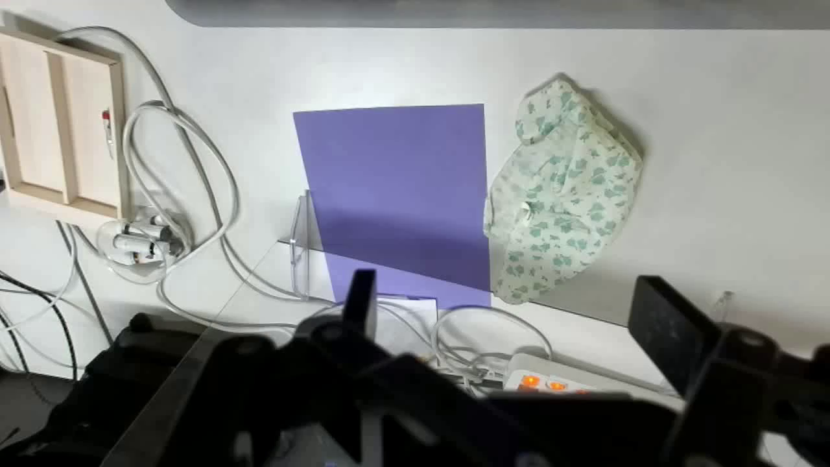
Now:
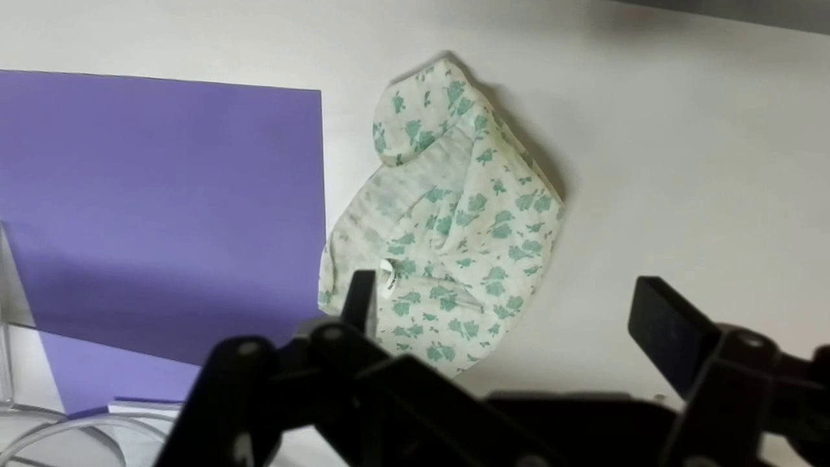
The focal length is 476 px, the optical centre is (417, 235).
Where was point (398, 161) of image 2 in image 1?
[531, 141]
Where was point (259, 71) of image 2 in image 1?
[448, 97]
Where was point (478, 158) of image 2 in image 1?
[580, 137]
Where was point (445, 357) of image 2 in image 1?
[565, 264]
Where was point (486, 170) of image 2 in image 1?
[586, 144]
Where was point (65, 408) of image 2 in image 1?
[335, 299]
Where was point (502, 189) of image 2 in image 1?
[596, 155]
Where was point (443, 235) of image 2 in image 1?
[561, 184]
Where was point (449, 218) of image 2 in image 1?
[564, 174]
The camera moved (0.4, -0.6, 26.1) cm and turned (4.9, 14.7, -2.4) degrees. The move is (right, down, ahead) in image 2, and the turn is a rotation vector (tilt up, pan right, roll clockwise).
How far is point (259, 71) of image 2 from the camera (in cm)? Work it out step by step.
In image 1: (448, 97)
Lens distortion: small
With the camera's turn undone = (448, 97) rotated by (-4.9, -14.7, 2.4) degrees = (330, 137)
Disparity in x = 330 − 259 = 71 px
Pixels from centre = 330 − 417 = -87 px
Depth = (focal length × move right − pixels from centre × move ahead) ÷ disparity = (476 × 0.4 − (-87) × 26.1) ÷ 71 = (190.4 − (-2270.7)) ÷ 71 = 2461.1 ÷ 71 = 34.7 cm
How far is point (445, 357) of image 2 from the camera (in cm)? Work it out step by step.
In image 1: (565, 264)
Lens distortion: small
With the camera's turn undone = (565, 264) rotated by (-4.9, -14.7, 2.4) degrees = (437, 307)
Disparity in y = 307 − 357 = -50 px
Pixels from centre = 307 − 235 = 72 px
Depth = (focal length × move down − pixels from centre × move ahead) ÷ disparity = (476 × (-0.6) − 72 × 26.1) ÷ (-50) = (-285.6 − 1879.2) ÷ (-50) = -2164.8 ÷ (-50) = 43.3 cm
